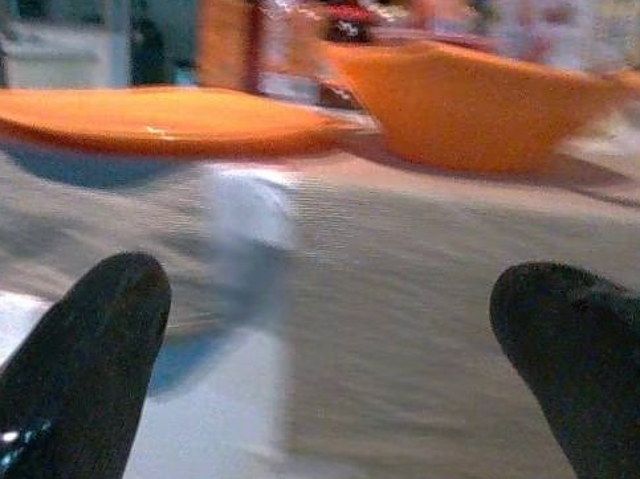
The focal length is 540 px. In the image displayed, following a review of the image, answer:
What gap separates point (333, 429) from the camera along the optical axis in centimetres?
31.5

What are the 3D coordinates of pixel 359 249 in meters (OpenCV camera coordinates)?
(0.019, 0.005, 0.264)

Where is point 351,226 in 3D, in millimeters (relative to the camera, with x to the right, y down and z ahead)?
(15, -6, 260)

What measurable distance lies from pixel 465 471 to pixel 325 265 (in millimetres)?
157

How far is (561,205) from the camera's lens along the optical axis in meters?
0.25

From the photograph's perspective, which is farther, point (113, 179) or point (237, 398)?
point (237, 398)

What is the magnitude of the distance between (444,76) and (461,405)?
0.17 meters

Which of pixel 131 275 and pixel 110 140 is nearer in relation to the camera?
pixel 131 275

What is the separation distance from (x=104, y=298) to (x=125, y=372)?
11 mm

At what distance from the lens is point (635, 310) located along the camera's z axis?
7.5cm

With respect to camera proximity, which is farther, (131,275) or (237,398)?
(237,398)

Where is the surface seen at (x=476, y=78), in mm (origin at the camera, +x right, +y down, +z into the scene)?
(72, -75, 251)

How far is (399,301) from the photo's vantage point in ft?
0.90

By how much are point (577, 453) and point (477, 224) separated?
0.18m

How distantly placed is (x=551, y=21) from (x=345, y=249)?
430mm

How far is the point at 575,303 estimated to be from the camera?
8.1cm

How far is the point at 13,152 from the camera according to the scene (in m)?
0.27

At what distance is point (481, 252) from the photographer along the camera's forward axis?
258mm

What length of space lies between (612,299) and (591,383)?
1.2 centimetres

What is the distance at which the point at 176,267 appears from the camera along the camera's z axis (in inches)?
10.78

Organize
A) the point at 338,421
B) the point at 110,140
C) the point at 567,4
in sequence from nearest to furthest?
the point at 110,140 < the point at 338,421 < the point at 567,4

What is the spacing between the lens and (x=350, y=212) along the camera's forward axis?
0.26 meters

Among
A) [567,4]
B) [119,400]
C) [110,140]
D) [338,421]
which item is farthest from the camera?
[567,4]
